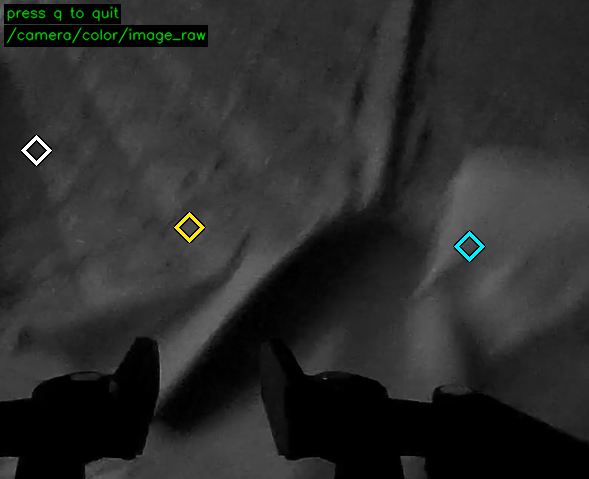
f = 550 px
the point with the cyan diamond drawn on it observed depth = 0.222 m
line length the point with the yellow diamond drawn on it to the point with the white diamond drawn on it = 0.135 m
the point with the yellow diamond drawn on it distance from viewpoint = 0.258 m
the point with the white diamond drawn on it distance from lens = 0.317 m
